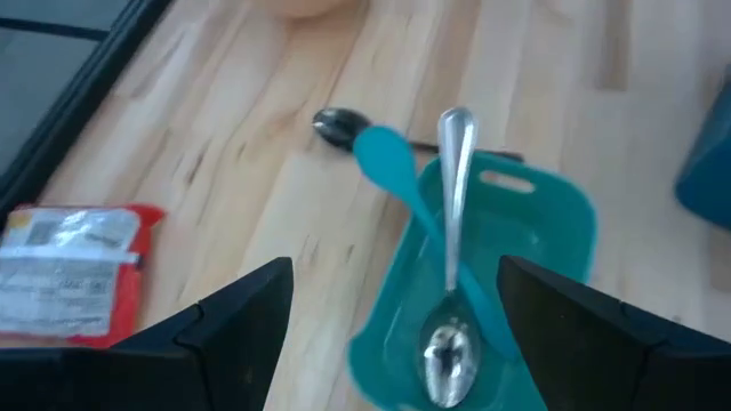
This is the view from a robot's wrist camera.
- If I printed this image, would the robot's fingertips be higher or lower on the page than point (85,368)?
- The robot's fingertips are higher in the image.
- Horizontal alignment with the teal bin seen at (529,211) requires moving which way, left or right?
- The teal bin? right.
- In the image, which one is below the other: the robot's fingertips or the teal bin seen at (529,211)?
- In the image, the robot's fingertips are below the teal bin seen at (529,211).
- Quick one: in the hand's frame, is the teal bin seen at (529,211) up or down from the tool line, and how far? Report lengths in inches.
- Go 1.2 inches down.
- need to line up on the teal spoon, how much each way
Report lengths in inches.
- Slide 0.0 inches left and 0.3 inches up.
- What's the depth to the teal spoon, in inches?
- The camera is 9.8 inches from the teal spoon.
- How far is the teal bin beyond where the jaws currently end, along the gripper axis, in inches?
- 5.4 inches or so.
